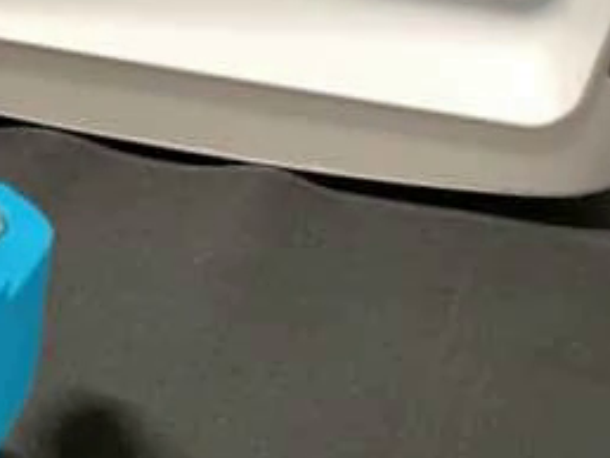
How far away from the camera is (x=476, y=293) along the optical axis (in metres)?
0.27

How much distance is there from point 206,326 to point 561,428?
8.2cm

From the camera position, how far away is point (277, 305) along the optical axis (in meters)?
0.25

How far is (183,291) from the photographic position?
252mm

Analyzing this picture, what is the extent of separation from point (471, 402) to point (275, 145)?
95mm

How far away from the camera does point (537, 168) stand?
0.951 ft

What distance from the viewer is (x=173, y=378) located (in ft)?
0.75

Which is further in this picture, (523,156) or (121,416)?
(523,156)

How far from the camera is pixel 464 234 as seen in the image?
0.29 meters

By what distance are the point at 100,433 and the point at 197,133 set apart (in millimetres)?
107

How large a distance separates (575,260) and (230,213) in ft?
0.30

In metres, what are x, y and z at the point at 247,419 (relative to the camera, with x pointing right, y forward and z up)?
(-0.012, 0.222, -0.042)

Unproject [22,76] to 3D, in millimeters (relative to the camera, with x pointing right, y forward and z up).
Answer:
(-79, 287, 43)

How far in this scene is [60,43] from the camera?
0.28 m

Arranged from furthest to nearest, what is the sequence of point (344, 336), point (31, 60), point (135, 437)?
point (31, 60), point (344, 336), point (135, 437)

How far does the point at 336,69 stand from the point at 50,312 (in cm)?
10.7

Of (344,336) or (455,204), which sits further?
(455,204)

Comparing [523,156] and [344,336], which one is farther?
[523,156]

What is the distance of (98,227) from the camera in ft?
0.88

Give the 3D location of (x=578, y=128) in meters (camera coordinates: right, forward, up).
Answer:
(0.069, 0.282, 0.025)

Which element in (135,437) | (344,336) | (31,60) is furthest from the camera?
(31,60)

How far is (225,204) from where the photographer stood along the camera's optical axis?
0.28m

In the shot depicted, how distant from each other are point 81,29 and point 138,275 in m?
0.08
